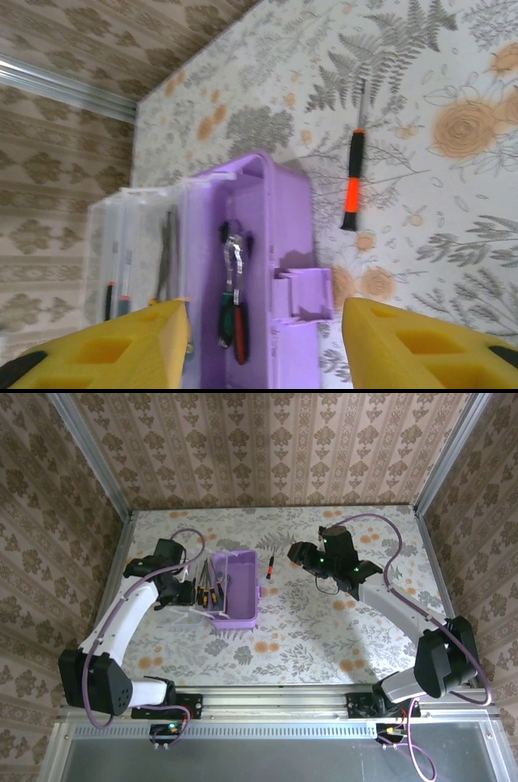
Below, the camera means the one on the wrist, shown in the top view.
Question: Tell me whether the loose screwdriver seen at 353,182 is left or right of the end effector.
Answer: I'd say right.

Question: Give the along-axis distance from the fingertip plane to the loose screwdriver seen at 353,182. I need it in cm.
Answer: 19.7cm forward.

